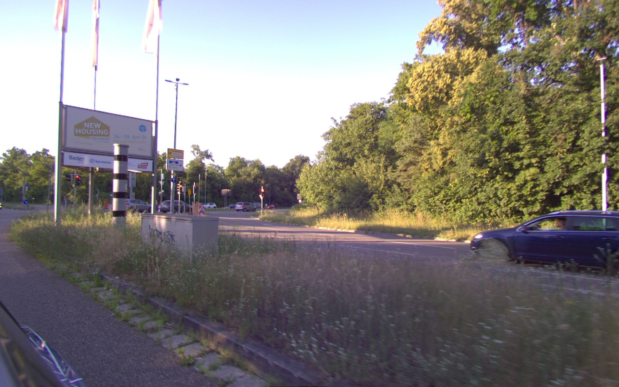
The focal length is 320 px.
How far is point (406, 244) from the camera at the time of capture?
1297 centimetres

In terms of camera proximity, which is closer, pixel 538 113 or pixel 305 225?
pixel 538 113

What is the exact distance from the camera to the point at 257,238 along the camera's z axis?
840 cm

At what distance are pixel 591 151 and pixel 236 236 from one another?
722 inches

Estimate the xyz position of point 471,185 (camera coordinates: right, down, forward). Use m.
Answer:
(10.72, -0.43, 20.66)

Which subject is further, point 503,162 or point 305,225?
point 305,225

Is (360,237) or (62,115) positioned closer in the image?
(62,115)

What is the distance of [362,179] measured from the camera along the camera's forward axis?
98.7ft

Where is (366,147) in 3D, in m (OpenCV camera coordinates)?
(6.37, -4.52, 33.47)

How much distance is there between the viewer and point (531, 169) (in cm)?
1734

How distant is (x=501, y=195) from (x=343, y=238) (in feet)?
34.5

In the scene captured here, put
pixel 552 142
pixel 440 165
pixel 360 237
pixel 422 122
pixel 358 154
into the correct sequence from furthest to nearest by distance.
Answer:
pixel 358 154
pixel 422 122
pixel 440 165
pixel 552 142
pixel 360 237

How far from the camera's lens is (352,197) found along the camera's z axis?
29.3 m

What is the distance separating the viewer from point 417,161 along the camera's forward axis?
88.7 feet

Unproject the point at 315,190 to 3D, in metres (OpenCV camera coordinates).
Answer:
(1.23, -0.21, 35.47)

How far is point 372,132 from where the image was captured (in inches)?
1619

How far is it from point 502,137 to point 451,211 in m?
6.43

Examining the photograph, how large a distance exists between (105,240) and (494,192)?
19.8 meters

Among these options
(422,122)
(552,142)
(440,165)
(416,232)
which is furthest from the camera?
(422,122)

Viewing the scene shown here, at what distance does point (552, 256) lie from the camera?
26.4 ft

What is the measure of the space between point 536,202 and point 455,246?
1100 cm

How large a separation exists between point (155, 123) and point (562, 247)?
14400 millimetres

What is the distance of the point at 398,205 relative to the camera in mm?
27210
